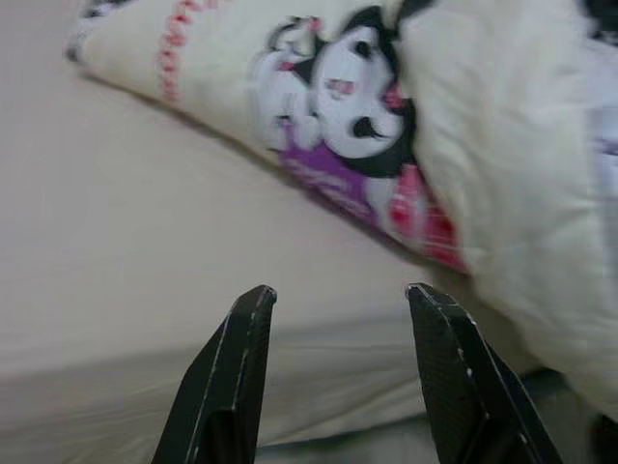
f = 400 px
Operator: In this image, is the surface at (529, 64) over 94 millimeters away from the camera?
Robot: Yep.
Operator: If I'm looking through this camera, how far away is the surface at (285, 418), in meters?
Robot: Roughly 0.357 meters.
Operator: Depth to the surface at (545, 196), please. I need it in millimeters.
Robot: Roughly 185 millimeters.
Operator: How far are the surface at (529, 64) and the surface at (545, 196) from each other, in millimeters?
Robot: Roughly 67 millimeters.
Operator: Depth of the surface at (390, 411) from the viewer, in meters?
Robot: Roughly 0.371 meters.
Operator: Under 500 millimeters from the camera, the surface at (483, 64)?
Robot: Yep.
